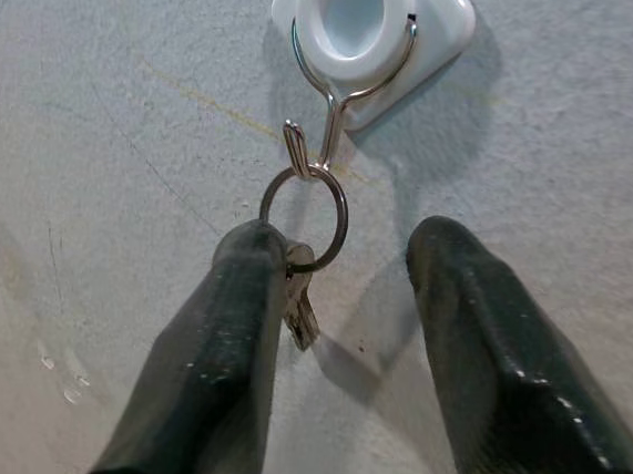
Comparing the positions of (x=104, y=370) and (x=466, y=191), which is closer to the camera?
(x=466, y=191)

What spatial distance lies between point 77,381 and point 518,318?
0.254 m

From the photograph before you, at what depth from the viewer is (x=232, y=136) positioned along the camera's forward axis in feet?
0.464

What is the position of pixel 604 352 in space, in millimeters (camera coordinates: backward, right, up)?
(-96, 62, -25)

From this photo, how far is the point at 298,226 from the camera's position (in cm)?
13.7

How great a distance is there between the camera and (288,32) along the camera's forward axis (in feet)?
0.375

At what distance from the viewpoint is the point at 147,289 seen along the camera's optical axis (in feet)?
0.621

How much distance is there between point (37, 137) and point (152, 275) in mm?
83

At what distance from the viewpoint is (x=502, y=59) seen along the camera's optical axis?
0.091m

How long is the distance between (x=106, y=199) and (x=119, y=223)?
0.036 feet

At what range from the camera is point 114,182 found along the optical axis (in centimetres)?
18.2

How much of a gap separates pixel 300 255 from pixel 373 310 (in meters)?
0.026

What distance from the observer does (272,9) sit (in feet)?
0.381

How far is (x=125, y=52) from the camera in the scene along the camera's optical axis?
6.20 inches

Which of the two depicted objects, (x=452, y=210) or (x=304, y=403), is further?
(x=304, y=403)

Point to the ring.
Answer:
(303, 218)

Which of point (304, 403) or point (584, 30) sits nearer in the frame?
point (584, 30)

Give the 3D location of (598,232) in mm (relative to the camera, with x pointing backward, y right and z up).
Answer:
(-90, 57, 1)
